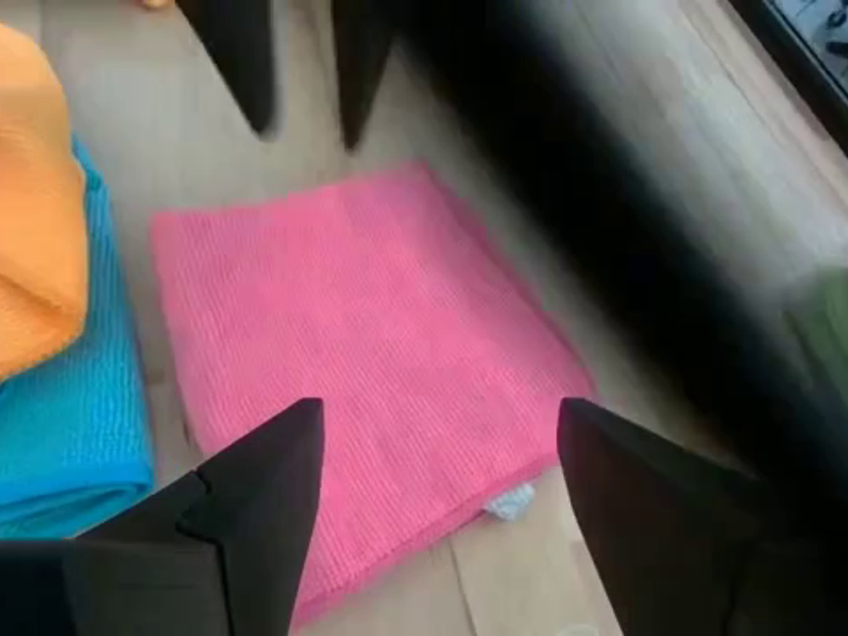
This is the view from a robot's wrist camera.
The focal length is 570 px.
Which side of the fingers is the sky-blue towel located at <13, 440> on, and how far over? Left: 0.126 meters.
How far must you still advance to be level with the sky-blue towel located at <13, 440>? 0.052 meters.
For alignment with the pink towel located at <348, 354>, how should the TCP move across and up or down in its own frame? Left: 0.030 meters, down: 0.039 meters.
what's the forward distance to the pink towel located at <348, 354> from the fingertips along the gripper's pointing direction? 0.118 meters.
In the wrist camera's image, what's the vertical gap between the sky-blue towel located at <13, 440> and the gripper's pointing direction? Down: 0.038 meters.
